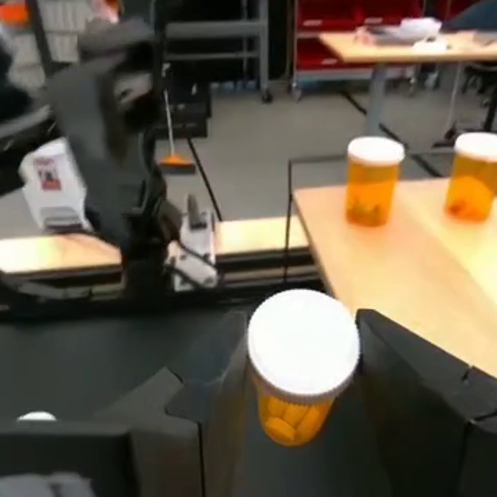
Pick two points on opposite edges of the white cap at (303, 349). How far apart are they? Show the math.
True size ≈ 2.7 cm
Endpoints: (303, 290), (303, 403)
Size in pixels = 403 - 290 = 113 px
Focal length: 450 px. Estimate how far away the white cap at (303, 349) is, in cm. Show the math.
Distance from the camera = focal length * true size / size in pixels = 450 * 2.7 / 113 = 10.8 cm
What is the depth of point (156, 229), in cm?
47.5
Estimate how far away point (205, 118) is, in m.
3.44
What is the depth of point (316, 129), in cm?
349.2
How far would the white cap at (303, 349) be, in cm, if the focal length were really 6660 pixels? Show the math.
Distance from the camera = focal length * true size / size in pixels = 6660 * 2.7 / 113 = 159.1 cm
